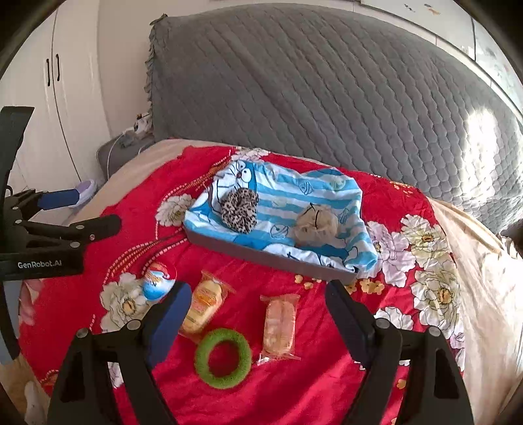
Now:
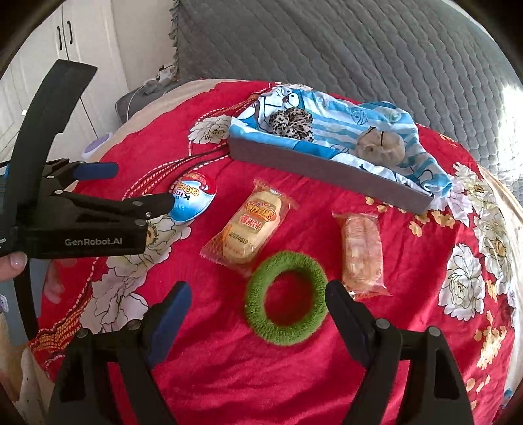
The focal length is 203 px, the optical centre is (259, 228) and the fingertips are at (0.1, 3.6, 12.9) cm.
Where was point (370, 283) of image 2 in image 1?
[280, 352]
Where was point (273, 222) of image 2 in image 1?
[214, 305]
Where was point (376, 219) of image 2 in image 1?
[297, 298]
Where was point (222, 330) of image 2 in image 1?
[182, 376]
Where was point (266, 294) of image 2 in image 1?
[209, 356]
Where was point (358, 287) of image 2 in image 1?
[273, 353]
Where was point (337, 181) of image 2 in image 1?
[270, 265]
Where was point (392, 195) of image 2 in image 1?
[318, 274]
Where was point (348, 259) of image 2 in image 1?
[265, 335]
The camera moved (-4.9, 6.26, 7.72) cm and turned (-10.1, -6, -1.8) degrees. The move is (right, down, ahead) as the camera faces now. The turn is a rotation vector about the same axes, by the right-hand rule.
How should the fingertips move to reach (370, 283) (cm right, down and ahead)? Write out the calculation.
In image 1: (280, 352)
Lens distortion: too large to triangulate
Estimated depth ≈ 15.0 cm
Right of the camera ≈ 9.5 cm
Down from the camera ≈ 4.7 cm
From the fingertips = (right, down, depth) − fingertips = (9.5, 4.7, 15.0) − (0.1, 3.6, 12.9) = (9.4, 1.1, 2.1) cm
Between the fingers? no
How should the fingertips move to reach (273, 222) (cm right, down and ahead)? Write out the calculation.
In image 1: (214, 305)
Lens distortion: too large to triangulate
Estimated depth ≈ 19.3 cm
Right of the camera = (x − centre x) × depth ÷ focal length = (273 − 259) × 19.3 ÷ 203 = 1.3 cm
Down from the camera = (y − centre y) × depth ÷ focal length = (222 − 228) × 19.3 ÷ 203 = -0.6 cm
From the fingertips = (right, down, depth) − fingertips = (1.3, -0.6, 19.3) − (0.1, 3.6, 12.9) = (1.2, -4.2, 6.4) cm
Between the fingers? no
